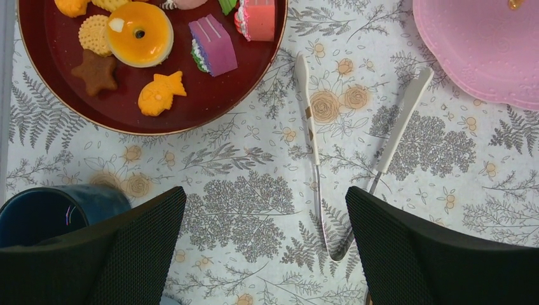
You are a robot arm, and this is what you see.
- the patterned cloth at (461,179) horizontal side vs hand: right
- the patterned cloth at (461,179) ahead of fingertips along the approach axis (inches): 4
